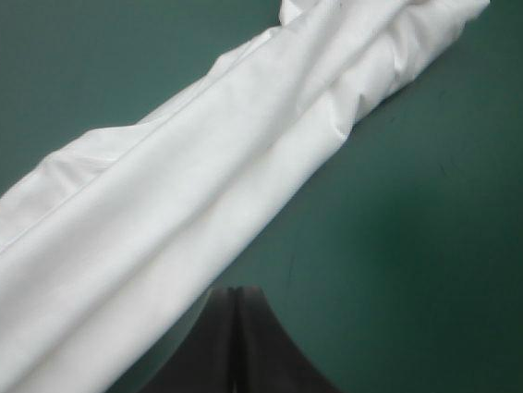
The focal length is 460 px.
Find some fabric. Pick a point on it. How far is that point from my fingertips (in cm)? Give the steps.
Where the fingertips would meet: at (239, 319), depth ≈ 12.0 cm
Fabric: at (92, 254), depth ≈ 25.2 cm
Ahead = object depth - fingertip depth = 25.2 - 12.0 = 13.2 cm
Right of the fingertips ≈ -7.9 cm
Down from the fingertips ≈ -0.1 cm
Distance = √(ahead² + right² + down²) = √(13.2² + (-7.9)² + (-0.1)²) = 15.4 cm
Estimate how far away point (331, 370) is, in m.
0.288
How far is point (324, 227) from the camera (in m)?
0.318
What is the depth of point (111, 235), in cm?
25.6
